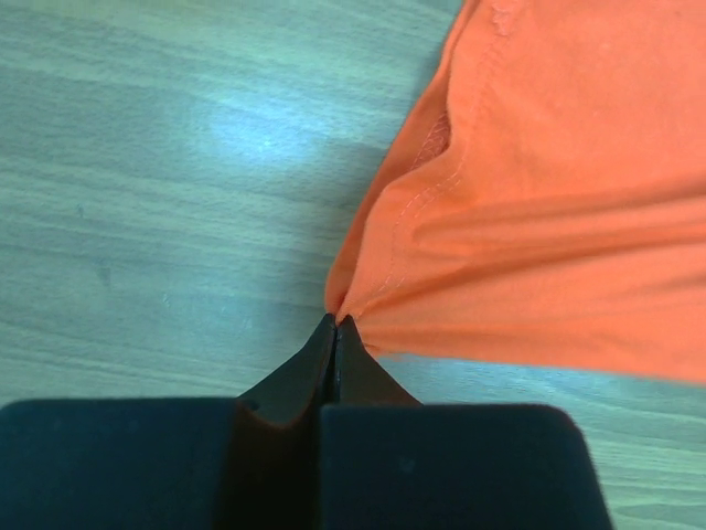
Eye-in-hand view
the cloth at pixel (552, 221) range from camera = 18.4 centimeters.
farther from lens, pixel (299, 24) or pixel (148, 364) = Pixel (148, 364).
lens-to-pixel (445, 293) distance = 18.4 centimeters.
